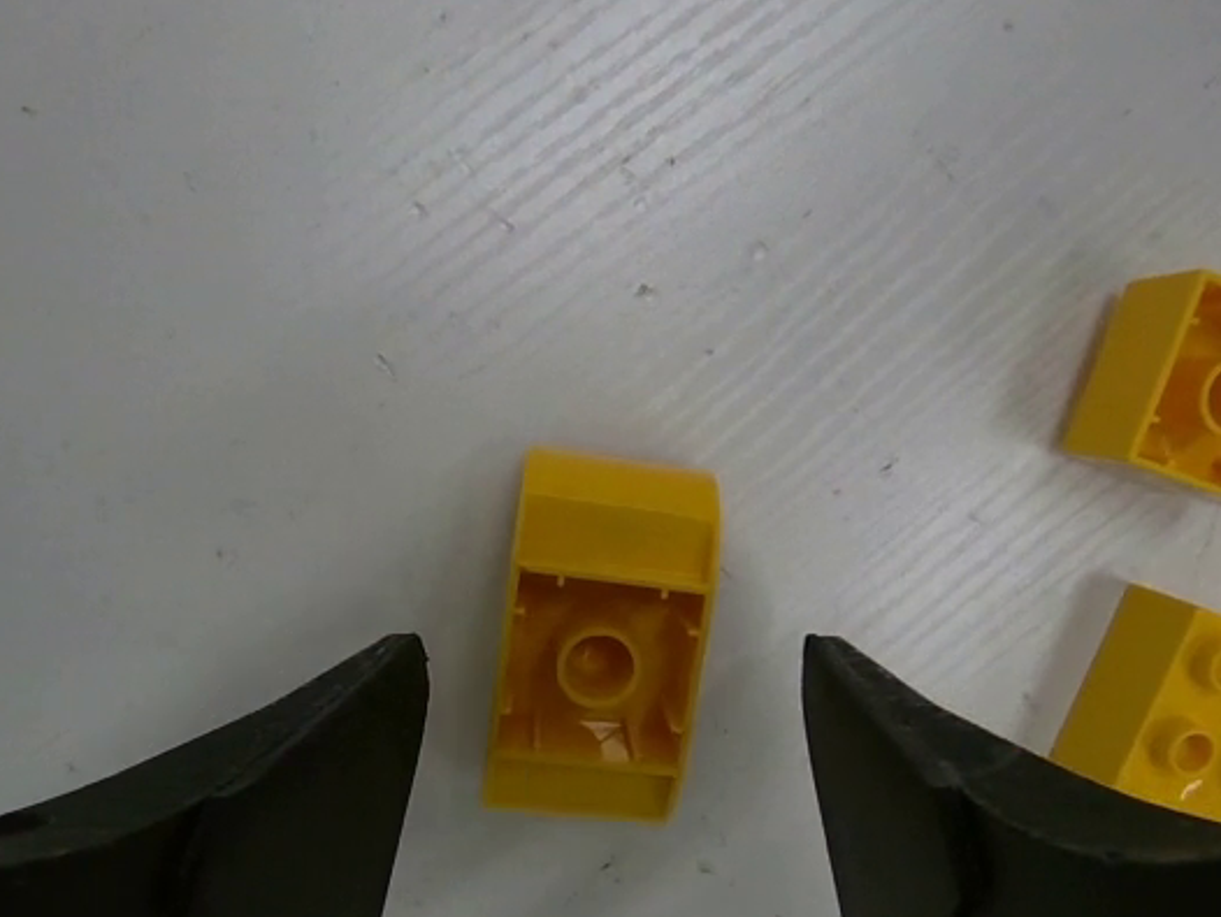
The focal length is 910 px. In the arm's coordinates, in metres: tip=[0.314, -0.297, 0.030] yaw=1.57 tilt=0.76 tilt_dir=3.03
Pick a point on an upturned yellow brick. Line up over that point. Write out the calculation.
Upturned yellow brick: pixel (595, 665)
Spot straight below the gripper: (607, 655)
Gap right in the image ≈ -0.002 m
Gap up in the image ≈ 0.000 m
Image right, in the arm's axes = (cos(yaw), sin(yaw)) = (cos(1.57), sin(1.57)) = (0.001, 1.000)
Image up, in the arm's axes = (-sin(yaw), cos(yaw)) = (-1.000, 0.001)
Move = gap right × image right + gap up × image up = -0.002 × (0.001, 1.000) + 0.000 × (-1.000, 0.001) = (0.000, -0.002) m
Goal = tip + move = (0.314, -0.297) + (0.000, -0.002) = (0.314, -0.299) m
Distance to move = √(0.000² + (-0.002)²) = 0.002 m
Lined up before moving (within 0.02 m)? 0.002 < 0.02, so yes
